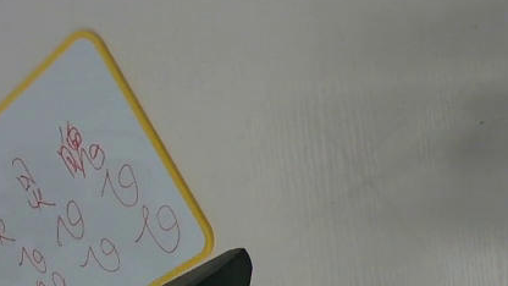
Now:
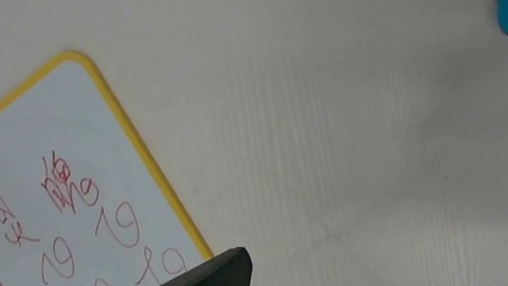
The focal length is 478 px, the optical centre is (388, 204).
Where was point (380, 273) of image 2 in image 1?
[414, 219]
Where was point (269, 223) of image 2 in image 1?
[308, 169]
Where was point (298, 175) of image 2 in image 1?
[339, 121]
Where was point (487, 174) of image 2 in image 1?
out of view
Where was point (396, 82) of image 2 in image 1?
[435, 28]
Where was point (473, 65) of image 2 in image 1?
out of view
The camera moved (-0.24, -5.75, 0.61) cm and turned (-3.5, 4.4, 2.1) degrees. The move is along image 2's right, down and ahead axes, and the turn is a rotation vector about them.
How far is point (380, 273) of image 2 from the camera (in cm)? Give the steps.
In image 1: (414, 219)
Lens distortion: small
Corrected for the turn = (414, 219) rotated by (3.5, -4.4, -2.1) degrees = (377, 189)
Disparity in y = 189 - 273 = -84 px
Pixels from centre = 189 - 204 = -15 px
Depth = (focal length * move down - pixels from centre * move ahead) / disparity = (478 * (-5.75) - (-15) * 0.61) / (-84) = (-2748.5 - (-9.15)) / (-84) = -2739.35 / (-84) = 32.6 cm
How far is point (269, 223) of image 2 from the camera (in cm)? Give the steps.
In image 1: (308, 169)
Lens distortion: small
Corrected for the turn = (308, 169) rotated by (3.5, -4.4, -2.1) degrees = (267, 142)
Disparity in y = 142 - 223 = -81 px
Pixels from centre = 142 - 204 = -62 px
Depth = (focal length * move down - pixels from centre * move ahead) / disparity = (478 * (-5.75) - (-62) * 0.61) / (-81) = (-2748.5 - (-37.82)) / (-81) = -2710.68 / (-81) = 33.5 cm
